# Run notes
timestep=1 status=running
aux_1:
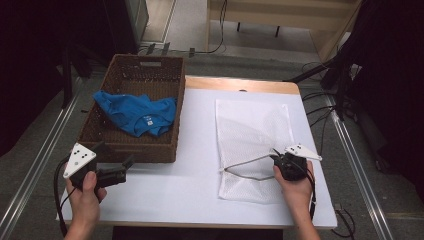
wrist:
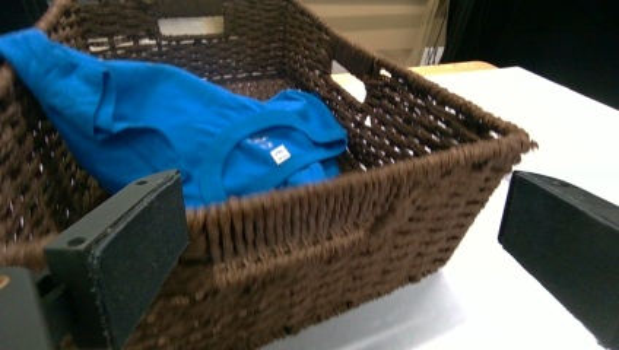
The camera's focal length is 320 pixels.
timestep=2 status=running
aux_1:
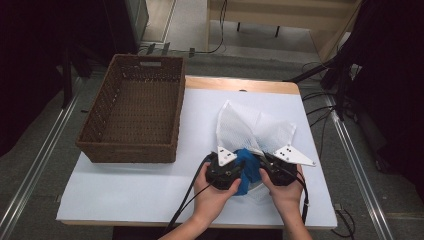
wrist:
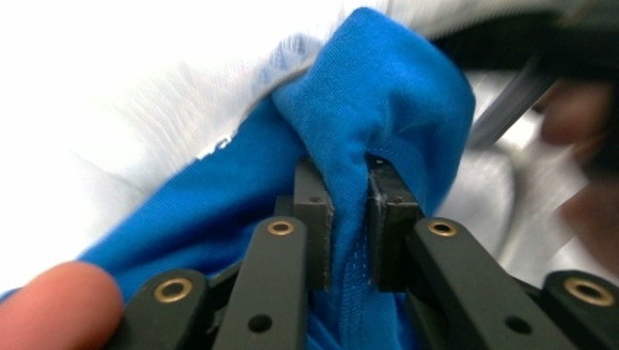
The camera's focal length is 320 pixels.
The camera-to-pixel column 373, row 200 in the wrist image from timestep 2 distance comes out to 81 millimeters.
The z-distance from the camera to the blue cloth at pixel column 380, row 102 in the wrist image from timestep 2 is 86 millimeters.
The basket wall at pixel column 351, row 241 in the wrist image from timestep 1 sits 165 millimeters from the camera.
